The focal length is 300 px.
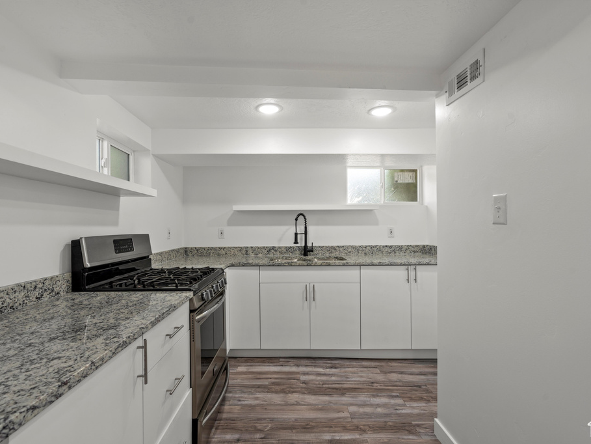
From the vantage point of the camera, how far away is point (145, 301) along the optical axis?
4.42ft

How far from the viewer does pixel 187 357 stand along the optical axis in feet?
4.92

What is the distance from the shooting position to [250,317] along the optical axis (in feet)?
9.18

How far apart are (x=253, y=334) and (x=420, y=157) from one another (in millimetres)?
2350

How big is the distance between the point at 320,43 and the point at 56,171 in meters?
1.29

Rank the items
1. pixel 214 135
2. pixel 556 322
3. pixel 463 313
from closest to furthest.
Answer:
pixel 556 322 < pixel 463 313 < pixel 214 135

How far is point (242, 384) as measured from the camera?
2322mm

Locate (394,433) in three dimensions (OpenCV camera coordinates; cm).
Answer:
(58, 125, 180)

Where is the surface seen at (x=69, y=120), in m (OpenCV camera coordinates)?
(-1.24, -0.55, 1.59)

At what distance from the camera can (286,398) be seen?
213 centimetres

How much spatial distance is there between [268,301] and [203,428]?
1.30 meters

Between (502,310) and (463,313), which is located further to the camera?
(463,313)

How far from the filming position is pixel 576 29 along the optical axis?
99 cm

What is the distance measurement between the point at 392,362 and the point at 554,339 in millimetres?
1901

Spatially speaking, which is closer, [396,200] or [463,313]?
[463,313]

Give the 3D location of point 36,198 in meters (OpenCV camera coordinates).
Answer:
(-1.23, -0.11, 1.38)

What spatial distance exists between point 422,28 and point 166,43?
1.22 meters

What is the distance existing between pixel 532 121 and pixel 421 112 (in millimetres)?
1384

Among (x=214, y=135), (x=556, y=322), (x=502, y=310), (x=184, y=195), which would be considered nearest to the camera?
(x=556, y=322)

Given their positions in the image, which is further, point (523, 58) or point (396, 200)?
point (396, 200)

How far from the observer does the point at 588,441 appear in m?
0.96

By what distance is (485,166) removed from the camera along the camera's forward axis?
1.40 metres

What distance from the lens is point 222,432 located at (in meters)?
1.77
